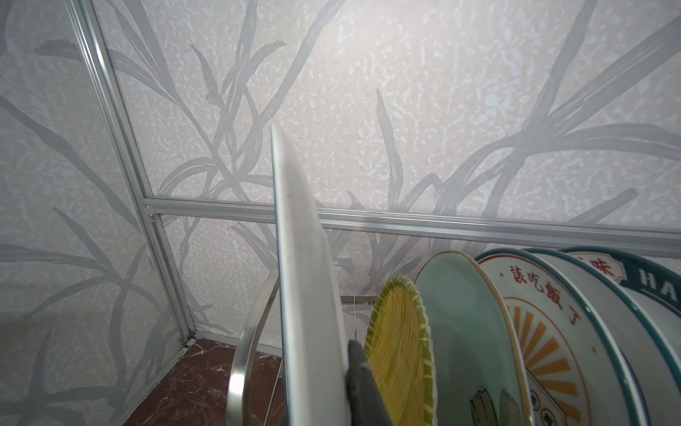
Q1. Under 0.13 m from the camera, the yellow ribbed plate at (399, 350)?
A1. No.

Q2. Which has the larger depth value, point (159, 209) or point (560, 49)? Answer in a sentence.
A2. The farther one is point (159, 209).

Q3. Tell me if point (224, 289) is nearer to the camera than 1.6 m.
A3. Yes.

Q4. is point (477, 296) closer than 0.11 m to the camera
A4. No.

